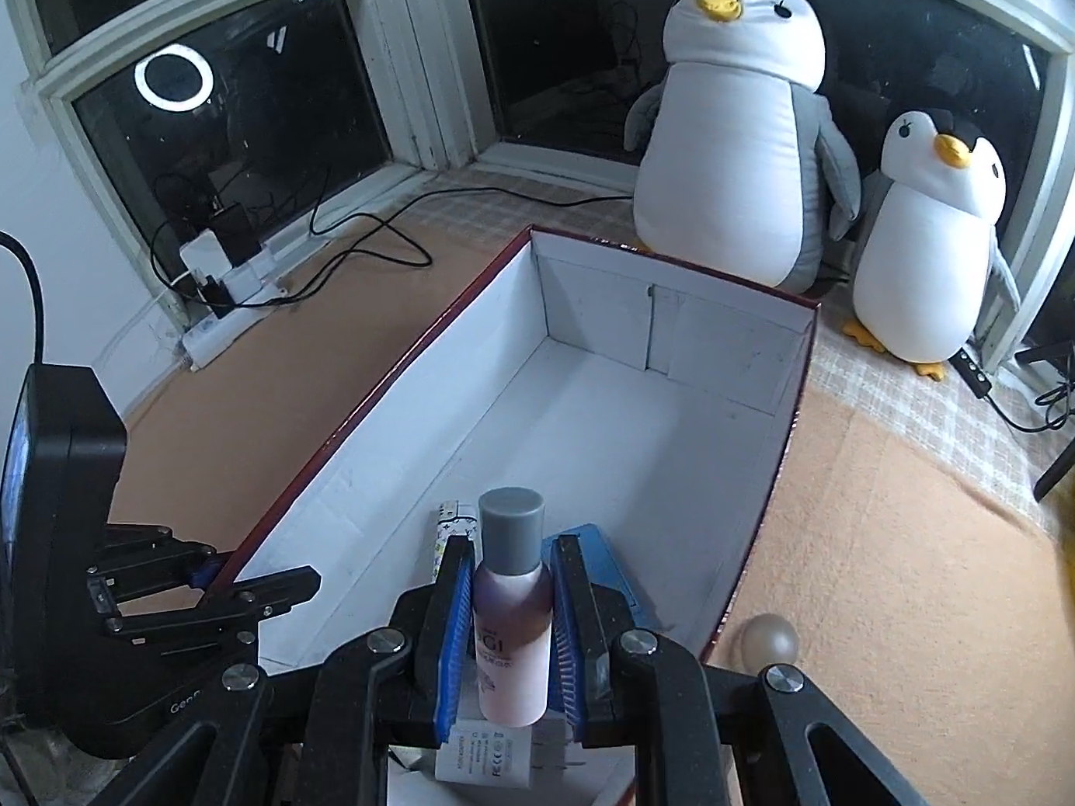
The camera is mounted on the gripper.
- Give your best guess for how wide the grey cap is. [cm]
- 1.4 centimetres
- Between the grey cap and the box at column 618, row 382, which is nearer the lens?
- the grey cap
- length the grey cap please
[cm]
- 2.1 centimetres
